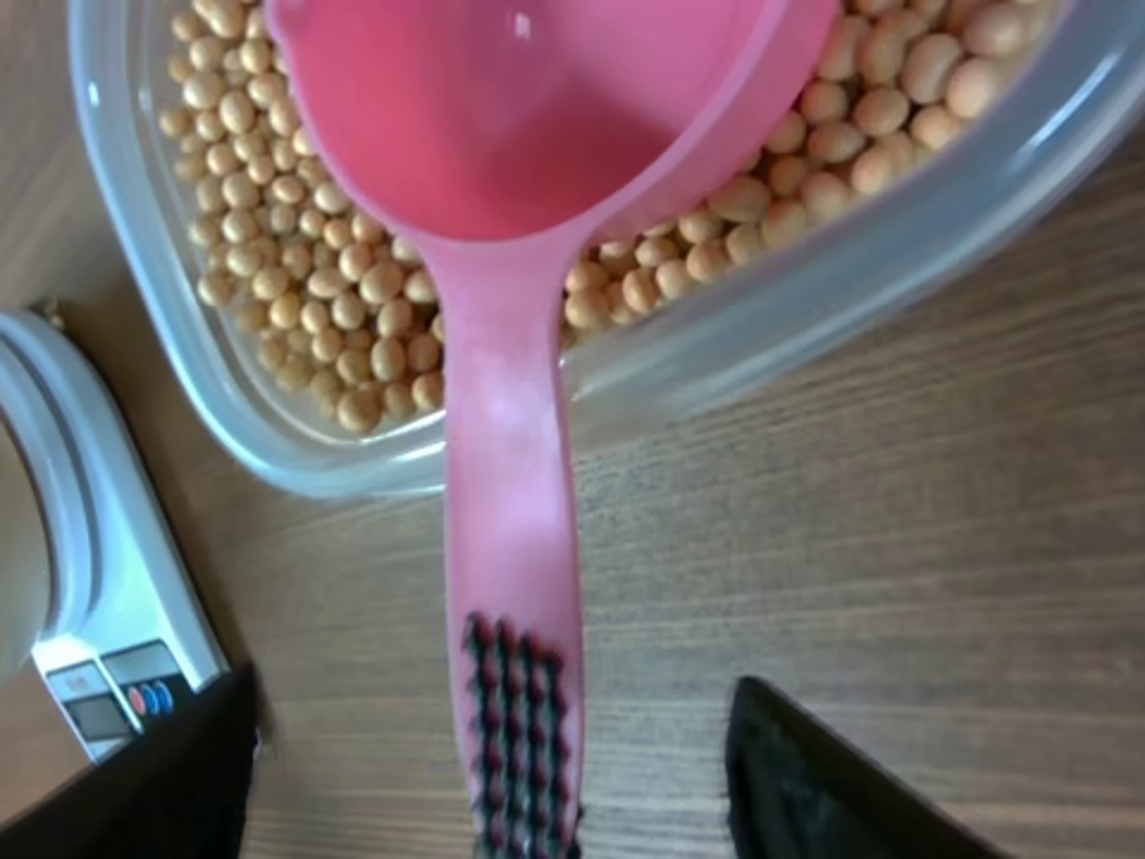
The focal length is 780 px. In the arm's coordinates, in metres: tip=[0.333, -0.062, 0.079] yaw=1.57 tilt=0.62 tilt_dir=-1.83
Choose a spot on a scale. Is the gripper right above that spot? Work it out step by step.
Scale: pixel (127, 652)
Going straight down, the gripper lands at: (535, 673)
Error right in the image ≈ -0.241 m
Error up in the image ≈ -0.119 m, ignoring height (the point only appears above the landing spot because of the viewpoint)
Image right, in the arm's axes = (cos(yaw), sin(yaw)) = (cos(1.57), sin(1.57)) = (0.001, 1.000)
Image up, in the arm's axes = (-sin(yaw), cos(yaw)) = (-1.000, 0.001)
Move = error right × image right + error up × image up = -0.241 × (0.001, 1.000) + (-0.119) × (-1.000, 0.001) = (0.119, -0.241) m
Goal = tip + move = (0.333, -0.062) + (0.119, -0.241) = (0.452, -0.303) m
Length of the move = √(0.119² + (-0.241)²) = 0.269 m
Lined up (within 0.02 m)? 0.269 ≥ 0.02, so no
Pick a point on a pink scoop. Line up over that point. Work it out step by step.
Pink scoop: pixel (530, 122)
Going straight down, the gripper lands at: (535, 673)
Error right in the image ≈ -0.025 m
Error up in the image ≈ 0.073 m
Image right, in the arm's axes = (cos(yaw), sin(yaw)) = (cos(1.57), sin(1.57)) = (0.001, 1.000)
Image up, in the arm's axes = (-sin(yaw), cos(yaw)) = (-1.000, 0.001)
Move = error right × image right + error up × image up = -0.025 × (0.001, 1.000) + 0.073 × (-1.000, 0.001) = (-0.073, -0.025) m
Goal = tip + move = (0.333, -0.062) + (-0.073, -0.025) = (0.260, -0.087) m
Length of the move = √((-0.073)² + (-0.025)²) = 0.077 m
Lined up before the move (within 0.02 m)? 0.077 ≥ 0.02, so no
